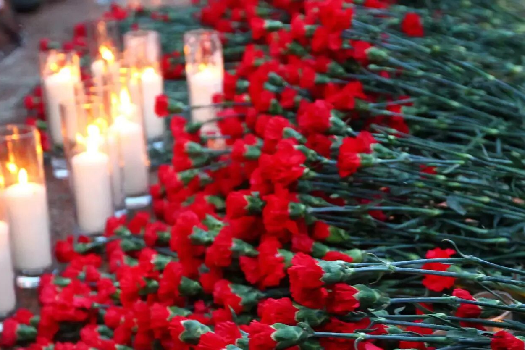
(1) Is the clear glass votive cup at (x=24, y=199) small enough across to fit a 0.1 ft opening? Reply YES or NO.
Solution: NO
(2) distance from camera to the clear glass votive cup at (x=24, y=199) in feet? A rough figure will do.
Solution: 5 ft
